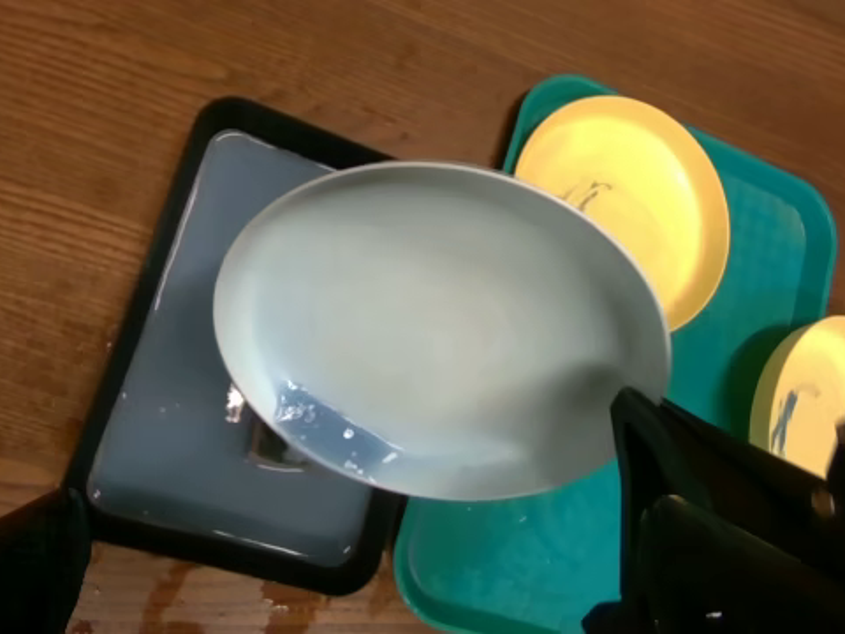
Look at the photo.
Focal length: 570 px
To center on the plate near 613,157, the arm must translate right.
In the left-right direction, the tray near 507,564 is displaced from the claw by 100 mm right.
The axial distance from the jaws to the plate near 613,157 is 388 mm.
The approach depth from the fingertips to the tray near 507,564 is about 214 mm.
